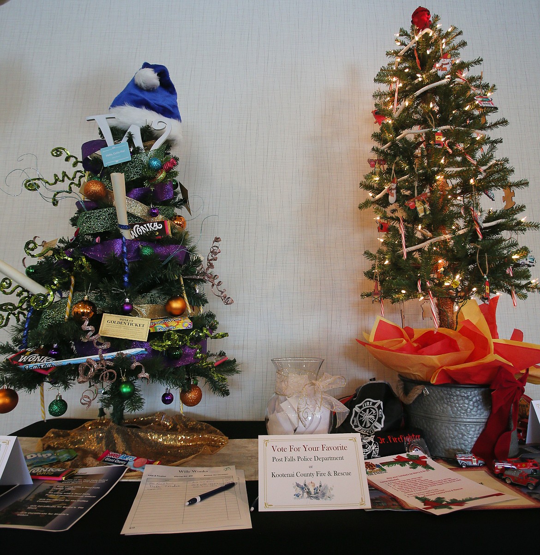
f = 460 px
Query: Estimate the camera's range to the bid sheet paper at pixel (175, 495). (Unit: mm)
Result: It's roughly 842 mm from the lens.
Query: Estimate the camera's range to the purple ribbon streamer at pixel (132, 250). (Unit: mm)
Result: It's roughly 1022 mm from the lens.
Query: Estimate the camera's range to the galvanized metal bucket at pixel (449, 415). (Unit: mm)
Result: It's roughly 984 mm from the lens.
